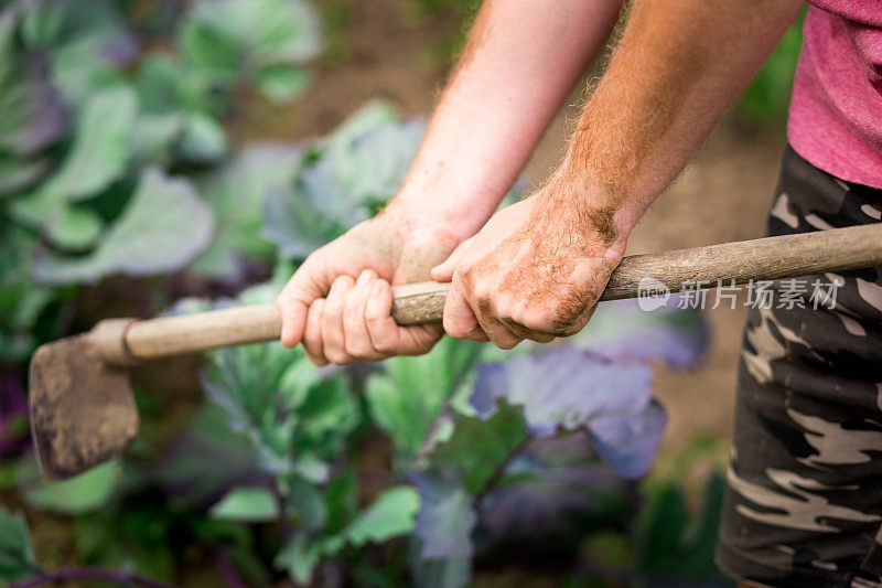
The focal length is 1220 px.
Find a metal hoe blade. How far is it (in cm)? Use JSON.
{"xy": [78, 407], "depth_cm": 113.6}
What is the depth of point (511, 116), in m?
0.978
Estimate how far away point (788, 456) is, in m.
0.947
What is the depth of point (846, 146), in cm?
85.7
